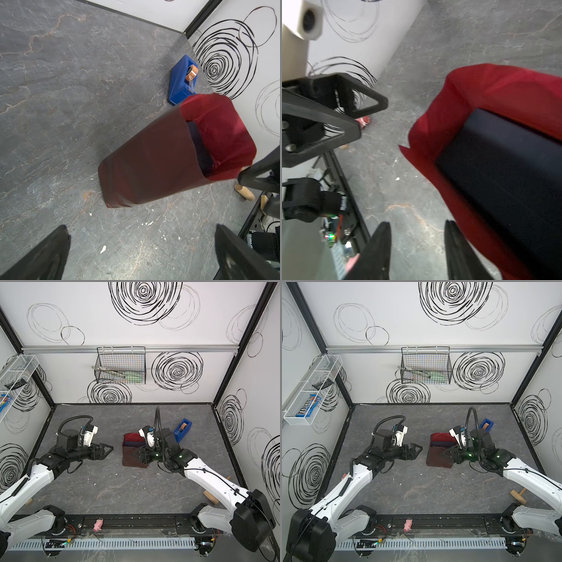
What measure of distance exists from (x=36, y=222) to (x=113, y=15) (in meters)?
0.525

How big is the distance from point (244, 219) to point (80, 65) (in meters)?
0.610

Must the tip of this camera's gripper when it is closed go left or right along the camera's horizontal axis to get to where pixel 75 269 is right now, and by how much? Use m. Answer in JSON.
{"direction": "left", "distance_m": 0.093}

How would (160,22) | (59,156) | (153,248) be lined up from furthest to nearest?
(160,22)
(153,248)
(59,156)

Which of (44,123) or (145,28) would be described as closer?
(44,123)

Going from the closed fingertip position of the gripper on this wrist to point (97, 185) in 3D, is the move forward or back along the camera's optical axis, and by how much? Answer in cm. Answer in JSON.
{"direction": "forward", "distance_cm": 18.0}

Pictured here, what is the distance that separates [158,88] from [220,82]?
40.6 cm

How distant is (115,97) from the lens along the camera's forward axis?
36.8 centimetres

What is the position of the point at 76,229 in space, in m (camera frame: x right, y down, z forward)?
(-0.095, 0.126, 0.237)

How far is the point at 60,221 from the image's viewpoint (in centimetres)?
22.9

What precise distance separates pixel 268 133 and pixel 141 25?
61.5 cm

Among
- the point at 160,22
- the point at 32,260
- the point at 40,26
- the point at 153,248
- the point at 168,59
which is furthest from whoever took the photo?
the point at 160,22

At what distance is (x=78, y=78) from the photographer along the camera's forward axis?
330 mm

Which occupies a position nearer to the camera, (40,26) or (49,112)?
(49,112)

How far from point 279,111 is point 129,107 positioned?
0.580 meters

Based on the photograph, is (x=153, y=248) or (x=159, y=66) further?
(x=159, y=66)

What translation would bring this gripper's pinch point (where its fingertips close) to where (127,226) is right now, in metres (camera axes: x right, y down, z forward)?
(-0.025, 0.093, 0.183)

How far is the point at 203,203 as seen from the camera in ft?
1.321

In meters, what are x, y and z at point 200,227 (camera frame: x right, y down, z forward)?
(0.145, 0.195, 0.370)

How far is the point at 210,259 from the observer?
13.84 inches

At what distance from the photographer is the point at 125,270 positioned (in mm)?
252

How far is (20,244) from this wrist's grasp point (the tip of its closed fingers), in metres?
0.199

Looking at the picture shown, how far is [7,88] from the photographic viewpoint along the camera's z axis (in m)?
0.253

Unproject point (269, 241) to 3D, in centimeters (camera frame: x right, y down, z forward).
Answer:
(33.5, 24.7, 39.4)

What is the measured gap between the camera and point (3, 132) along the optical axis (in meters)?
0.231

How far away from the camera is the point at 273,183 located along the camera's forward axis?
7.39 inches

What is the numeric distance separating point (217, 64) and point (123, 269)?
0.785 meters
